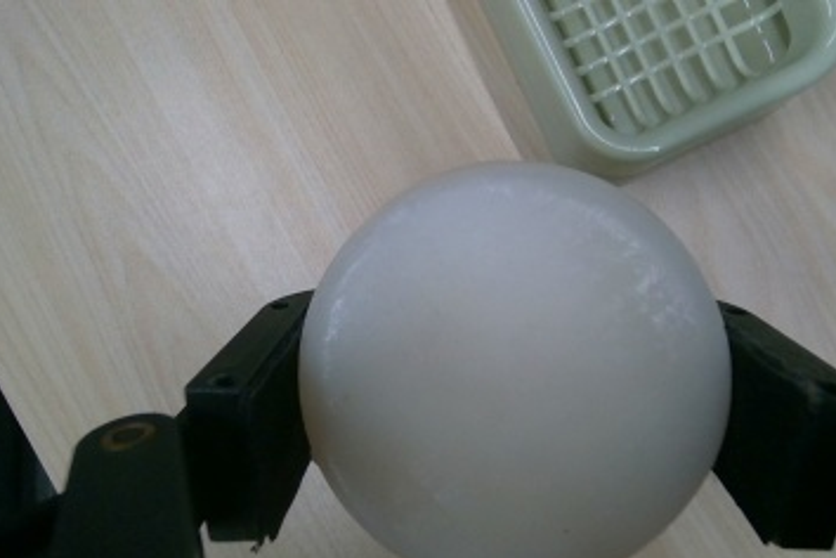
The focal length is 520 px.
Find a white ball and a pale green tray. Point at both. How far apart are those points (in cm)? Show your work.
White ball: at (516, 358), depth: about 7.2 cm
Pale green tray: at (648, 74), depth: about 16.2 cm
Gap in the image plane: about 9.4 cm
Depth gap = 16.2 - 7.2 = 9.0 cm
Total distance = sqrt(gap in the image plane^2 + depth gap^2) = sqrt(9.4^2 + 9.0^2) = 13.0 cm
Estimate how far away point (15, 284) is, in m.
0.191
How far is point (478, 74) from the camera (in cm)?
18.0
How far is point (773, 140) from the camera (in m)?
0.175
